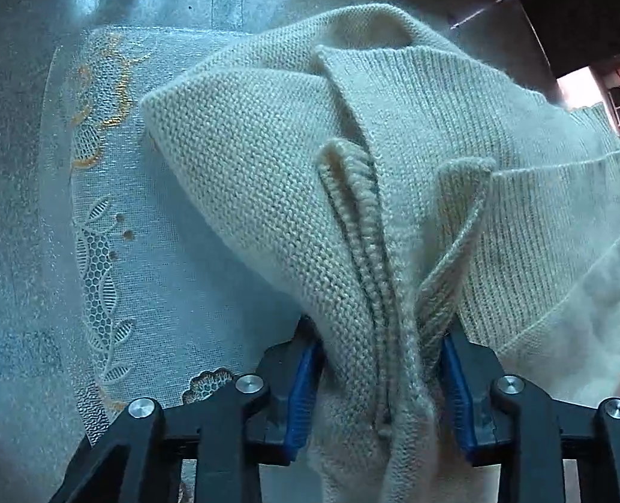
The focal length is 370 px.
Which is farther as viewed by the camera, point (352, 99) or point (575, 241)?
point (575, 241)

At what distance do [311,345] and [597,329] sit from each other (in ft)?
0.719

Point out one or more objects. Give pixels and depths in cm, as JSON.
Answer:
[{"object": "cream knit sweater", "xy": [288, 171], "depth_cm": 10.2}, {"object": "table", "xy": [96, 171], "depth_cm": 10.8}]

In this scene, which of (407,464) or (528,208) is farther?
(528,208)

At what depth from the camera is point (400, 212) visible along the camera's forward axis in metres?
0.103

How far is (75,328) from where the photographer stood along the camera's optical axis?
10.0 cm

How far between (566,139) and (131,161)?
261 mm

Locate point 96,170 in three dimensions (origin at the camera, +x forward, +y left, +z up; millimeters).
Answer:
(108, 72, 24)

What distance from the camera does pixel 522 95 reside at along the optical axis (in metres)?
0.186

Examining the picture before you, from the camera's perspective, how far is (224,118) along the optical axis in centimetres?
10.3

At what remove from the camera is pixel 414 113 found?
0.435 ft

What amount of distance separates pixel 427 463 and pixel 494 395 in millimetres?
41

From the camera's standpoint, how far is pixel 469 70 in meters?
0.153

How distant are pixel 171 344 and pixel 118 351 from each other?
18 mm

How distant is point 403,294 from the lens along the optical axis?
95 millimetres

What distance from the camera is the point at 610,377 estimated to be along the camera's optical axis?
0.216m

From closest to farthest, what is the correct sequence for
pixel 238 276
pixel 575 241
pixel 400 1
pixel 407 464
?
1. pixel 407 464
2. pixel 238 276
3. pixel 575 241
4. pixel 400 1

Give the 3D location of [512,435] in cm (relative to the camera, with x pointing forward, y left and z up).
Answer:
(6.2, -3.9, -3.9)
